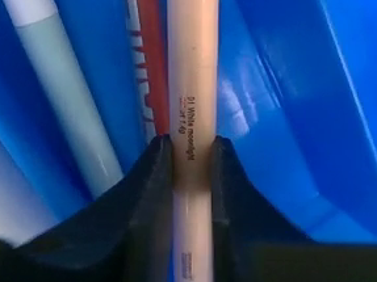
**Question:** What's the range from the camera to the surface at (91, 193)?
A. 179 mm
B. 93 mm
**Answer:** A

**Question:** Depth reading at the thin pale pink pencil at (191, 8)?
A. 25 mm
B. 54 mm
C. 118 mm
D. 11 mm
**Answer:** C

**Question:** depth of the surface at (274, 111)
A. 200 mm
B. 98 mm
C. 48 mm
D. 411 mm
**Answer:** A

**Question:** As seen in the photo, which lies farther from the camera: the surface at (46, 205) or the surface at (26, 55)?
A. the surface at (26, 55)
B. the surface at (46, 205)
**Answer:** A

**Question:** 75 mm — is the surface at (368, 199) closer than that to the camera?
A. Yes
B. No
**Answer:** B

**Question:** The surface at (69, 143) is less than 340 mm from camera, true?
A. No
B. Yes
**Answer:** B

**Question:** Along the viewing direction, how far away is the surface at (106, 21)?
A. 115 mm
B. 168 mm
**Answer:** B

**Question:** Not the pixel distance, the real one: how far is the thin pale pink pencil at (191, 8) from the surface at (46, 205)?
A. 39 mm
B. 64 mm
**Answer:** B

